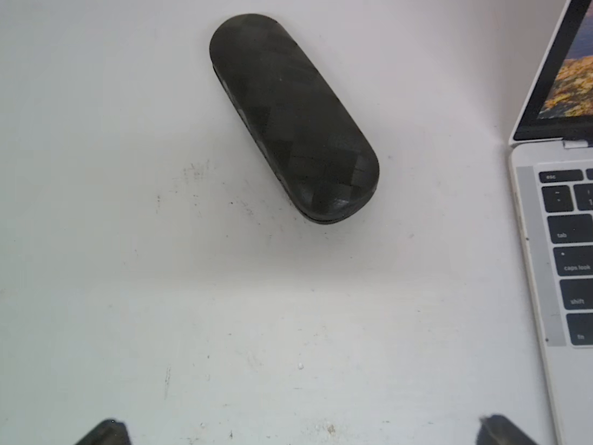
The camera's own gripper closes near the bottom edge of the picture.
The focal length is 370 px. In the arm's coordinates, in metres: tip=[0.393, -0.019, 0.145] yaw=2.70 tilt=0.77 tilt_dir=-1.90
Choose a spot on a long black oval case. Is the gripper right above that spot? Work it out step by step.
Long black oval case: pixel (319, 154)
Where the gripper would land: (329, 384)
Error right in the image ≈ -0.001 m
Error up in the image ≈ 0.127 m
Image right, in the arm's axes = (cos(yaw), sin(yaw)) = (cos(2.70), sin(2.70)) = (-0.904, 0.427)
Image up, in the arm's axes = (-sin(yaw), cos(yaw)) = (-0.427, -0.904)
Move = error right × image right + error up × image up = -0.001 × (-0.904, 0.427) + 0.127 × (-0.427, -0.904) = (-0.053, -0.115) m
Goal = tip + move = (0.393, -0.019) + (-0.053, -0.115) = (0.340, -0.134) m
Length of the move = √((-0.053)² + (-0.115)²) = 0.127 m
Lined up (within 0.02 m)? 0.127 ≥ 0.02, so no
